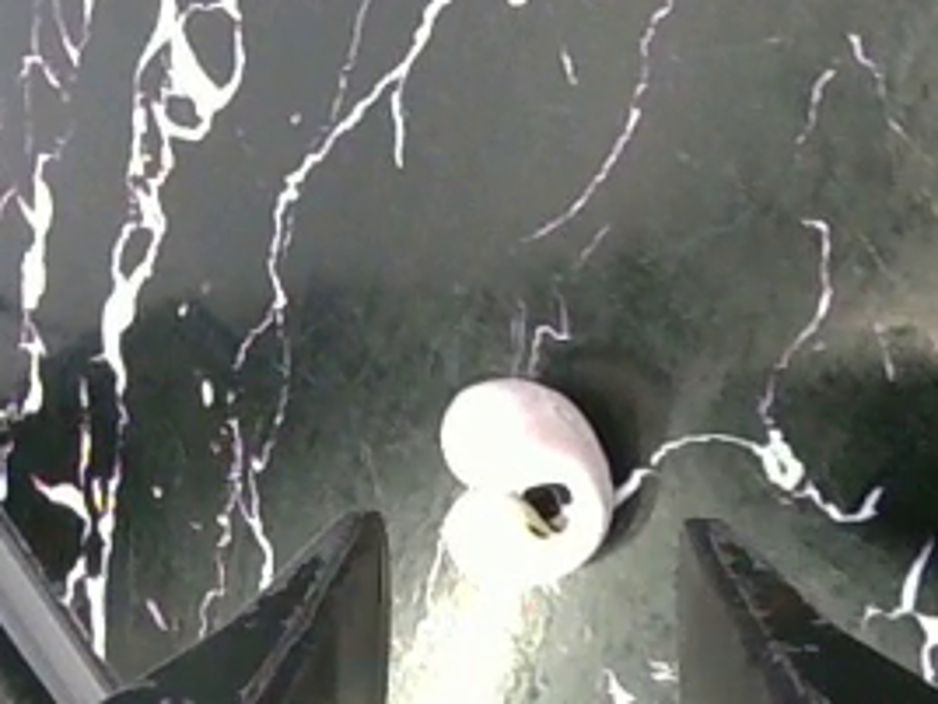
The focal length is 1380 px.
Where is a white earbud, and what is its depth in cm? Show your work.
Location: (530, 523)
Edges: (467, 483), (610, 483)
Size in pixels = 610 - 467 = 143 px
True size: about 1.9 cm
Depth = focal length * true size / size in pixels = 1380 * 1.9 / 143 = 18.3 cm
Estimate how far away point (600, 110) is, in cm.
16.6
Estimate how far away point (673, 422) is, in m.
0.17
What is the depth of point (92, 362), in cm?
27.0
